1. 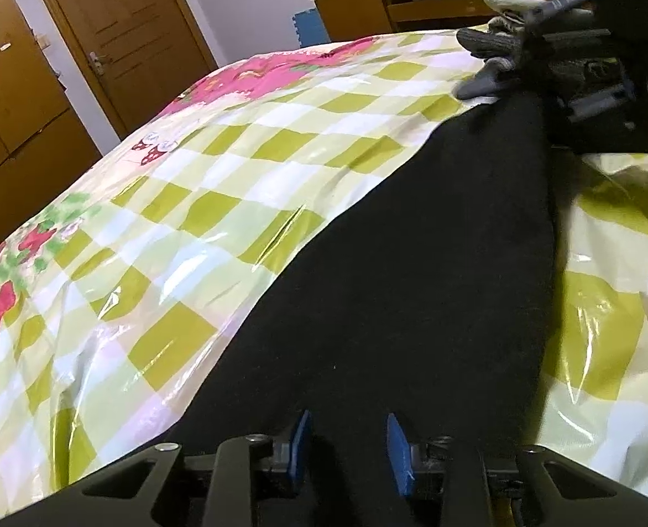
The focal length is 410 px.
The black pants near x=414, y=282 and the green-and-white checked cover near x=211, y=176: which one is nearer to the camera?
the black pants

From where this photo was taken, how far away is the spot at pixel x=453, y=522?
around 2 in

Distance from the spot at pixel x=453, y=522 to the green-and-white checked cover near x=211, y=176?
around 17 in

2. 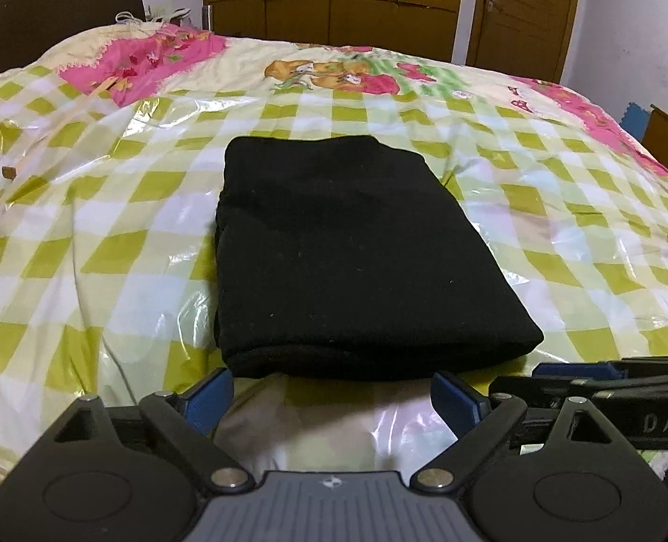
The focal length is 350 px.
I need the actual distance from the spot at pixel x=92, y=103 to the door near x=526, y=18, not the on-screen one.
around 122 in

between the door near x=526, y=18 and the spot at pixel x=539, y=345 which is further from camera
the door near x=526, y=18

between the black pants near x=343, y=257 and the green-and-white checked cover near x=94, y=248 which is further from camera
the green-and-white checked cover

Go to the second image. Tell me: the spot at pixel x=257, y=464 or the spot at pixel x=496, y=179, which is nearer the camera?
the spot at pixel x=257, y=464

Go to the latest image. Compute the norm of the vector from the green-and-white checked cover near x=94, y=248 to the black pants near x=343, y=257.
around 9 in

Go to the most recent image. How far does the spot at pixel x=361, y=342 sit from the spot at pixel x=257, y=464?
around 4 in

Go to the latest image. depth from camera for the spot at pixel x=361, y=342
around 7 in

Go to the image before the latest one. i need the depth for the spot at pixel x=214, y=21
around 101 in

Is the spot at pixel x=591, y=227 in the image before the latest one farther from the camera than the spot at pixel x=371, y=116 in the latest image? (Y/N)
N

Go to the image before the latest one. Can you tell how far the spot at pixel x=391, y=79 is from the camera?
around 20 in

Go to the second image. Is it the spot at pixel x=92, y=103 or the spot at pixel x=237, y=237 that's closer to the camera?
the spot at pixel x=237, y=237

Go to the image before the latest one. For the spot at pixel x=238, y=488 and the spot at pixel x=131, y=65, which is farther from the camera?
the spot at pixel x=131, y=65

